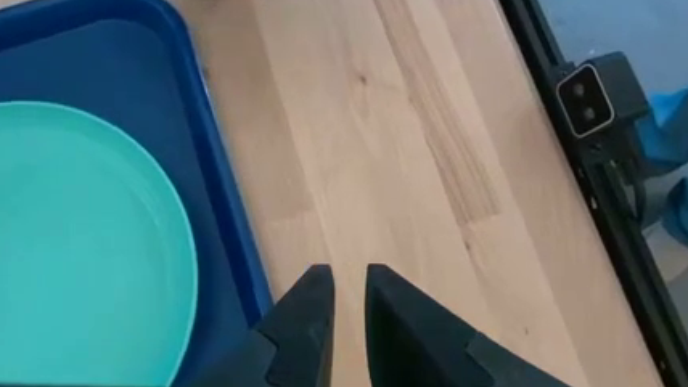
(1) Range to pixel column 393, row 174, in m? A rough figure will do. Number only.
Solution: 0.39
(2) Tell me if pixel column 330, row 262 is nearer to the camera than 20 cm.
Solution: no
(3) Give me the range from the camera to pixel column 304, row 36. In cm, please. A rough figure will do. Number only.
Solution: 41
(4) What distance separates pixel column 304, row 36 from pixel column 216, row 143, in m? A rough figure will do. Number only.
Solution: 0.12
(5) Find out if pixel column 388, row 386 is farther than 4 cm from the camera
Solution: yes
